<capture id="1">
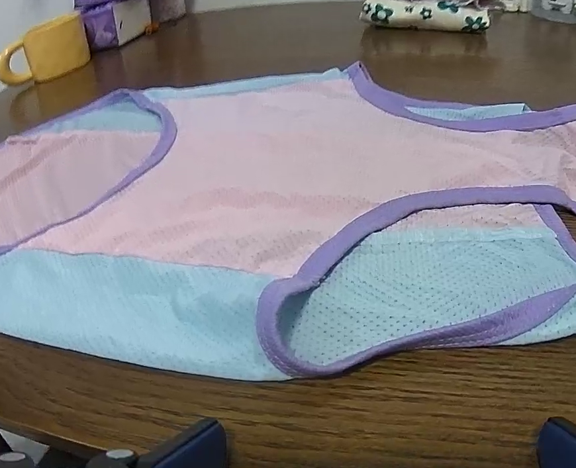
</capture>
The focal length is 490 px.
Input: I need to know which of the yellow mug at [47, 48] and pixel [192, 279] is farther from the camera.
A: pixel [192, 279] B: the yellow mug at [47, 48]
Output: B
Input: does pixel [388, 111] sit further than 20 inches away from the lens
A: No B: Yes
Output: A
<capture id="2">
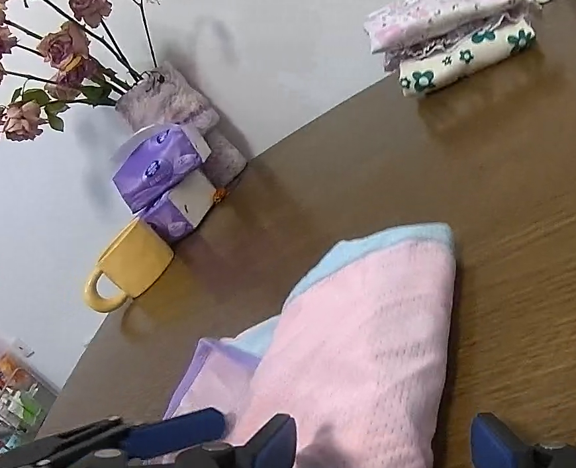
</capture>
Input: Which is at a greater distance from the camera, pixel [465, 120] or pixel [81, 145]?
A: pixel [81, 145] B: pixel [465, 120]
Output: A
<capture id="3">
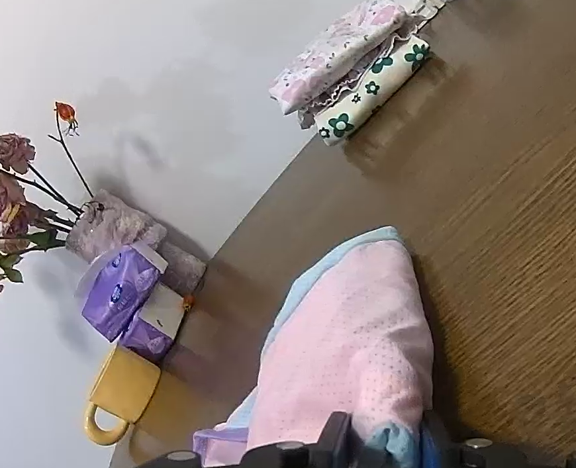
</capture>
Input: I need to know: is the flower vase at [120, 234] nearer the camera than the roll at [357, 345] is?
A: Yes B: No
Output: B
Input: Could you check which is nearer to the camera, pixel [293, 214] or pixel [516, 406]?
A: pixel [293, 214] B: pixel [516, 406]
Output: B
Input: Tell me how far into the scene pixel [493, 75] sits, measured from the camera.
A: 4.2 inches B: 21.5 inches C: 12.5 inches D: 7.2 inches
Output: C
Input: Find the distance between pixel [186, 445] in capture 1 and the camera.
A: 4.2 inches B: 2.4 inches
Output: A
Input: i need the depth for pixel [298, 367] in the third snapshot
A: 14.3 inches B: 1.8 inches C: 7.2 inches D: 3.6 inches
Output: C
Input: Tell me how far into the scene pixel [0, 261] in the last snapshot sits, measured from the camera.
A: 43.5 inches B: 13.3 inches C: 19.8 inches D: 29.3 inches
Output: D
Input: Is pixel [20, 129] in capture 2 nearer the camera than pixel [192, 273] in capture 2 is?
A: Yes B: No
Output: B
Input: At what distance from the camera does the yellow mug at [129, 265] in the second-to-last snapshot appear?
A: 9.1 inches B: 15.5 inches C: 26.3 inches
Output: C
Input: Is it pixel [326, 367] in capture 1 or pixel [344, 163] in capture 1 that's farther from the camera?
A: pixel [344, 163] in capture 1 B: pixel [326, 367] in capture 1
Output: A
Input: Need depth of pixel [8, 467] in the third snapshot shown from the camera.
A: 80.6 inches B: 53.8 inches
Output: B
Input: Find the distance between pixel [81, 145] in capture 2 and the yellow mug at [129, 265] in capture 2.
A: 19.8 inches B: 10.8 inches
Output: A
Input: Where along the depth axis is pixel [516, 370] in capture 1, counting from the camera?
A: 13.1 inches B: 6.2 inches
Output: B
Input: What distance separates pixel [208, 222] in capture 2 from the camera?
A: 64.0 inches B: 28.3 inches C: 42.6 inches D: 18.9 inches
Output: B
